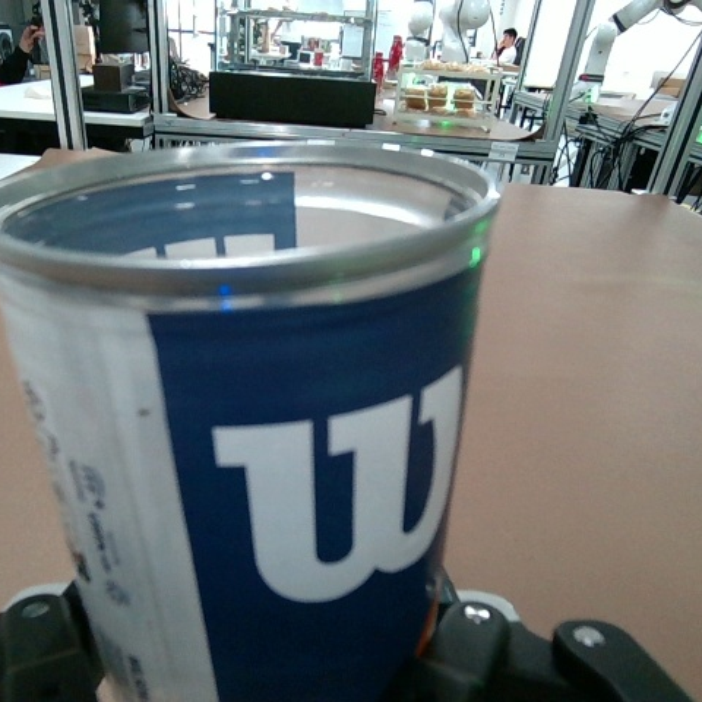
**Question:** Estimate the camera's range to the can located at (240, 321). A rough figure will do.
**Answer:** 6 centimetres

